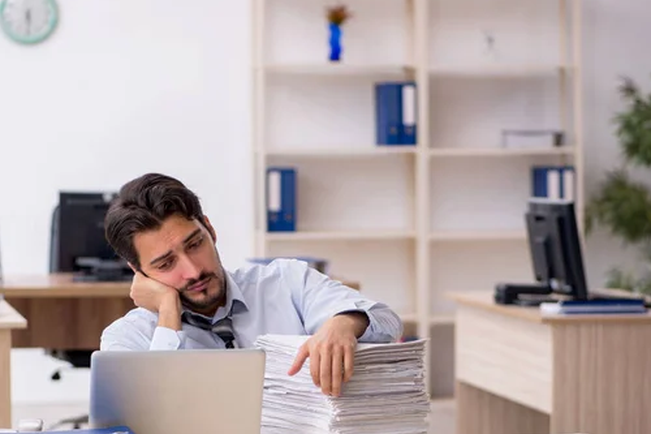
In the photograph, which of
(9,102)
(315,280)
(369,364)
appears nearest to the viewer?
(369,364)

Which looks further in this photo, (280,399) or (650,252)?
(650,252)

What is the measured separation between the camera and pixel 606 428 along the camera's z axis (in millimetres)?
4193

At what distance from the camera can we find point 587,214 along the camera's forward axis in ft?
22.1

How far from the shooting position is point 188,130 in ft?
21.6

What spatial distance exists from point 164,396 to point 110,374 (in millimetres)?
97

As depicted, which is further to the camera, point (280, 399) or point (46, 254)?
point (46, 254)

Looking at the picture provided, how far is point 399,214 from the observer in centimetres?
681

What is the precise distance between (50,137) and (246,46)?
3.84 feet

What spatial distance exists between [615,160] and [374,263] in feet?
5.00

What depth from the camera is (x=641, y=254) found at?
23.1 ft

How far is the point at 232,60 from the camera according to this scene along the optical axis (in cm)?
659

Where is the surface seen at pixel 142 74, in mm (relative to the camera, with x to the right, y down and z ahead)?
(-991, -769, 6516)

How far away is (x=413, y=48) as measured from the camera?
662 cm

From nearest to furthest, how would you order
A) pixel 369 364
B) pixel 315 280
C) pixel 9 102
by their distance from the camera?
pixel 369 364 < pixel 315 280 < pixel 9 102

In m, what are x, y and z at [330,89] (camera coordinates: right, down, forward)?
(0.03, -0.71, 6.69)

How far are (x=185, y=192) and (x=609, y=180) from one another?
480cm

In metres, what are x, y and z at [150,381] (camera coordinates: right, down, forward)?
(-0.28, 0.26, 1.94)

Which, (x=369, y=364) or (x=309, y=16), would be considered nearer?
(x=369, y=364)

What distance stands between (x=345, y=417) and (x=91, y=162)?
466 cm

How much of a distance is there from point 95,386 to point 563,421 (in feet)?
8.42

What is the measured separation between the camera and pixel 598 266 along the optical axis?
7017mm

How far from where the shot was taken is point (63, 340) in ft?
17.2
